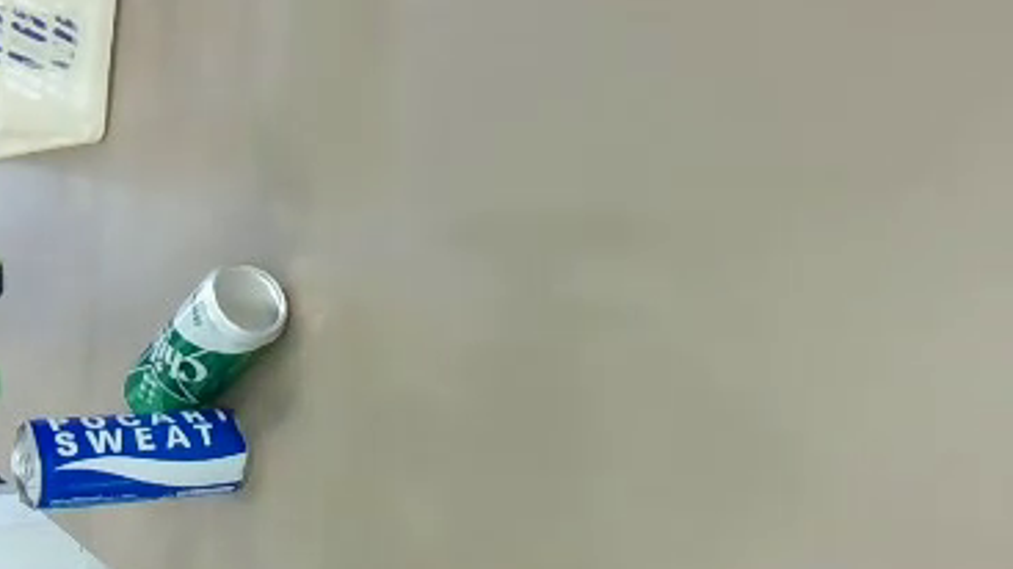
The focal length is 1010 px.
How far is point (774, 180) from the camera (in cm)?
29.3
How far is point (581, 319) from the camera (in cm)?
36.2
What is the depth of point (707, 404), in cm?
31.6
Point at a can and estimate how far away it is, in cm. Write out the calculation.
Position in the image: (235, 313)
Edge pixels: (174, 319), (235, 375)
Size in the image = sqrt((235 - 174)^2 + (375 - 319)^2) = 83 px
Real size: about 4.4 cm
Distance from the camera = focal length * real size / size in the image = 1010 * 4.4 / 83 = 53.5 cm
